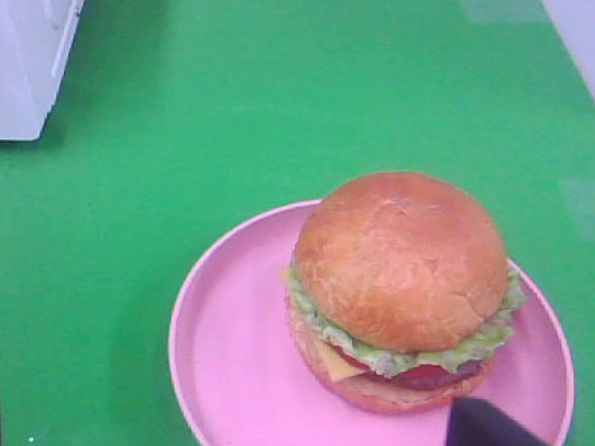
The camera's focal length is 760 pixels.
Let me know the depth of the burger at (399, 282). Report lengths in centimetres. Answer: The camera is 32.7 cm from the burger at (399, 282).
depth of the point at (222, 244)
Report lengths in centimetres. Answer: Maybe 41.5 cm.
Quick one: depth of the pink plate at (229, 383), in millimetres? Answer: 389 mm.
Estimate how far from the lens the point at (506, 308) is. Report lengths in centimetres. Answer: It's roughly 35.8 cm from the lens.
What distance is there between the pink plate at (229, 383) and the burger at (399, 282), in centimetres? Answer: About 11.5 cm apart.
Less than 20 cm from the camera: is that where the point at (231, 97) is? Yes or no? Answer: No
